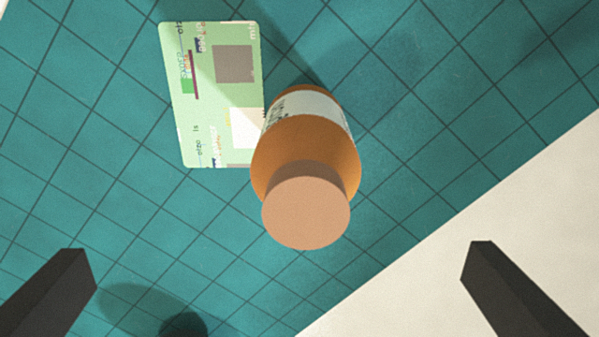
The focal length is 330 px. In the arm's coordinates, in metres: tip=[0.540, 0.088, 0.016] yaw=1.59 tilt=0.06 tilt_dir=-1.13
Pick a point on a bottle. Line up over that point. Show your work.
Bottle: at (305, 168)
Going straight down, the gripper lands at: (287, 215)
Gap right in the picture ≈ 0.006 m
Gap up in the picture ≈ 0.015 m
Picture right, in the arm's axes = (cos(yaw), sin(yaw)) = (cos(1.59), sin(1.59)) = (-0.019, 1.000)
Picture up, in the arm's axes = (-sin(yaw), cos(yaw)) = (-1.000, -0.019)
Move = gap right × picture right + gap up × picture up = 0.006 × (-0.019, 1.000) + 0.015 × (-1.000, -0.019) = (-0.015, 0.006) m
Goal = tip + move = (0.540, 0.088) + (-0.015, 0.006) = (0.525, 0.094) m
Distance to move = √((-0.015)² + 0.006²) = 0.016 m
Already lined up (within 0.02 m)? 0.016 < 0.02, so yes
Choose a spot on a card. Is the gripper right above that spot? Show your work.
Card: at (214, 90)
Going straight down, the gripper lands at: (287, 215)
Gap right in the picture ≈ -0.046 m
Gap up in the picture ≈ 0.019 m
Picture right, in the arm's axes = (cos(yaw), sin(yaw)) = (cos(1.59), sin(1.59)) = (-0.019, 1.000)
Picture up, in the arm's axes = (-sin(yaw), cos(yaw)) = (-1.000, -0.019)
Move = gap right × picture right + gap up × picture up = -0.046 × (-0.019, 1.000) + 0.019 × (-1.000, -0.019) = (-0.018, -0.046) m
Goal = tip + move = (0.540, 0.088) + (-0.018, -0.046) = (0.522, 0.042) m
Distance to move = √((-0.018)² + (-0.046)²) = 0.049 m
Lined up (within 0.02 m)? 0.049 ≥ 0.02, so no
